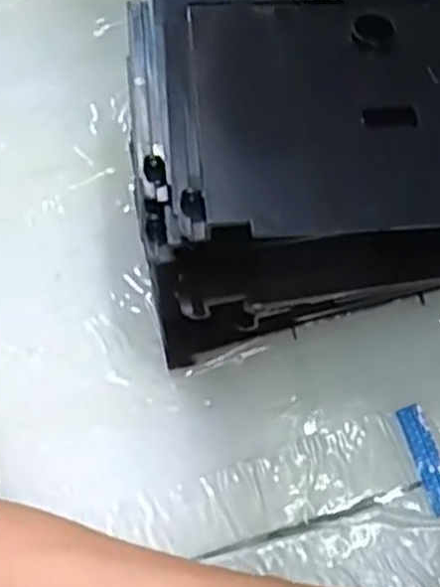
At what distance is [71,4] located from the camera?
1.610ft

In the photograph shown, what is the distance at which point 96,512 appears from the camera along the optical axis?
1.173ft

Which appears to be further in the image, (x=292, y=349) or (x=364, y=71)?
(x=292, y=349)

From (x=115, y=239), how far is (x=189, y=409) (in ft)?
0.334

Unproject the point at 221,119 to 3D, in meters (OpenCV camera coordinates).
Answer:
(0.001, -0.073, 0.320)

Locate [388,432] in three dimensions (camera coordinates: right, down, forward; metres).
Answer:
(0.078, 0.064, 0.357)

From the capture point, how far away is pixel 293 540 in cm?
34.5

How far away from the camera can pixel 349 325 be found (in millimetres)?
377

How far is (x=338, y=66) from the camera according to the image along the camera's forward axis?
32.5cm

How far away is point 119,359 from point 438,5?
230 millimetres

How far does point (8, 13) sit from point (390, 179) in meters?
0.310

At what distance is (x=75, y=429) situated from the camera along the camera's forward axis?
14.82 inches

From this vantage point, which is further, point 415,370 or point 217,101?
point 415,370

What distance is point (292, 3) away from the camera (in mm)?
345

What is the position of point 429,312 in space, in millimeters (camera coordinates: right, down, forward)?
(102, 9, 371)

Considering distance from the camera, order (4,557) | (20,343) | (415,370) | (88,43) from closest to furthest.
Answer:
(4,557)
(415,370)
(20,343)
(88,43)

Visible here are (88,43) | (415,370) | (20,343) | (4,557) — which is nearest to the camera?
(4,557)

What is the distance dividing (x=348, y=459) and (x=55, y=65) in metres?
0.294

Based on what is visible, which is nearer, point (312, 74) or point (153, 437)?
point (312, 74)

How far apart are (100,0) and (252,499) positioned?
1.051 feet

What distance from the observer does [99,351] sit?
1.299 ft

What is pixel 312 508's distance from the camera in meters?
0.350

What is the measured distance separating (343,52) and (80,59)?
8.00 inches
